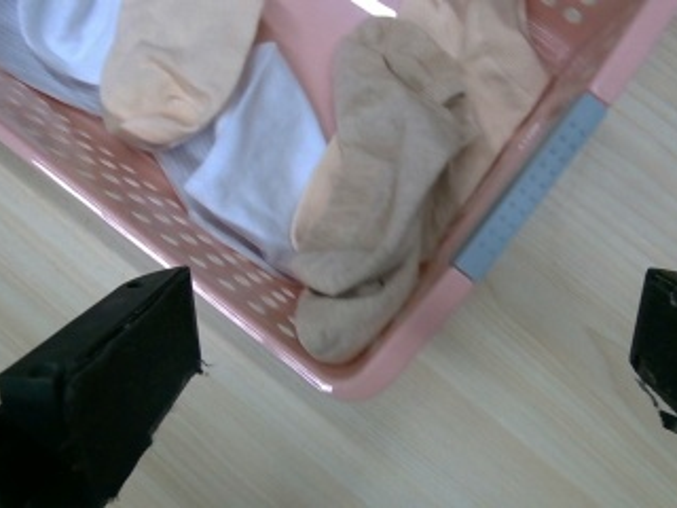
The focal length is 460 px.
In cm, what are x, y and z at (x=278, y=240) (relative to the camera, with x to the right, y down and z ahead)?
(-2.9, -0.7, 23.0)

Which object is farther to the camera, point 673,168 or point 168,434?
point 168,434

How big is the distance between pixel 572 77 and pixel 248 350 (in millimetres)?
210

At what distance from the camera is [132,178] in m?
0.23

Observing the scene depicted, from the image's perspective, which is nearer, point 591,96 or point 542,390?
point 591,96

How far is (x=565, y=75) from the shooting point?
20.9 cm

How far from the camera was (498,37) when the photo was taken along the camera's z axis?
22.5 centimetres

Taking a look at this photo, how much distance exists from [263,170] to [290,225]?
0.03 m

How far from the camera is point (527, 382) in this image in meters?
0.24

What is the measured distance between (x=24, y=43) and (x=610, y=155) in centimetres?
31.8

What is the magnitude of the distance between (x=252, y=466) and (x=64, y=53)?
0.25 meters

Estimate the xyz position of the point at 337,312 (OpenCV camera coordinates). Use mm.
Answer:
(0, 21, 168)

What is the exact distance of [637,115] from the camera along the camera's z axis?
0.23 m

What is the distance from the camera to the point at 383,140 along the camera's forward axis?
23.5 centimetres

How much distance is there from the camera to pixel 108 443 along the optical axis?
0.220 ft

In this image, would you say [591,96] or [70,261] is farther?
[70,261]

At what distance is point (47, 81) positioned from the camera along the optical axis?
0.26m

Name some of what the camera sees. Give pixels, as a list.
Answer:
- tan sock (381, 212)
